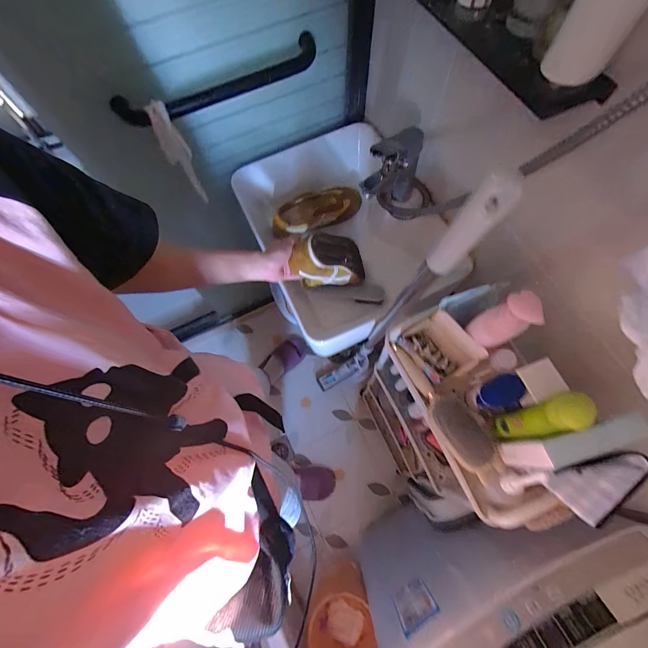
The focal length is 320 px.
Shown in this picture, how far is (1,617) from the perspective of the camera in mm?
150

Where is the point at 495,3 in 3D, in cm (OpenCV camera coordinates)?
(15.0, -28.0, 28.3)

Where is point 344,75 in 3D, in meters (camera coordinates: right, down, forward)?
(0.034, -0.419, 0.546)

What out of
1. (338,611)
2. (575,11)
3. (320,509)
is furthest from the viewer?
(320,509)

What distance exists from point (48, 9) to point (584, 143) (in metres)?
0.592

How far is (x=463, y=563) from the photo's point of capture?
21.32 inches

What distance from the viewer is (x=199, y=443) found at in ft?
1.090

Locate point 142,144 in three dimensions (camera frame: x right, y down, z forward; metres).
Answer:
(-0.294, -0.291, 0.526)

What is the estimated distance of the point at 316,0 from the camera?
0.403 metres

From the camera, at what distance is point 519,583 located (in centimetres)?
44.4

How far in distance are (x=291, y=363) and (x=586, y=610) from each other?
937mm

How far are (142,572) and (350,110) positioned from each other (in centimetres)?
72.0

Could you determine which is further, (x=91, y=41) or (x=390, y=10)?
(x=91, y=41)

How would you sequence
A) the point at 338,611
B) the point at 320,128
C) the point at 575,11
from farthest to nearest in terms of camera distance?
the point at 338,611 > the point at 320,128 > the point at 575,11

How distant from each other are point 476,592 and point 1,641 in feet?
1.744

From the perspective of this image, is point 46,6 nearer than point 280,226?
Yes

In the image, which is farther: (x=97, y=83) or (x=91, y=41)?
(x=97, y=83)

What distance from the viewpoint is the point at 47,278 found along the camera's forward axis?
0.215 meters

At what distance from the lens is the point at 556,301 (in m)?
0.465

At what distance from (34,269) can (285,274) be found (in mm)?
380

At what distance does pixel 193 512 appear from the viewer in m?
0.284

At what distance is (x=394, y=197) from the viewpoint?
23.81 inches

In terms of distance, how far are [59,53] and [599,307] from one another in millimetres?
764
